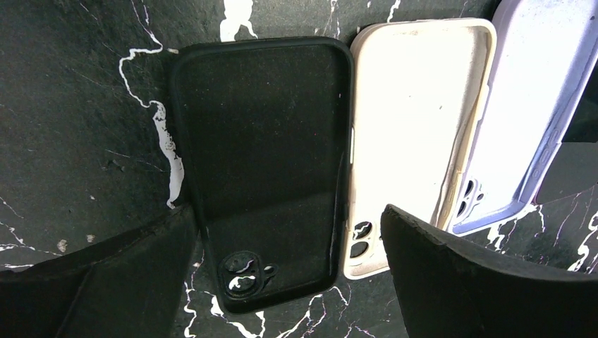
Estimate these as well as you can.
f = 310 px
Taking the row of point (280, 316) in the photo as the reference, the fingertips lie above it.
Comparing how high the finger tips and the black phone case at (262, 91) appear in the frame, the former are lower.
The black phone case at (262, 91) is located 57 mm from the end effector's fingertips.
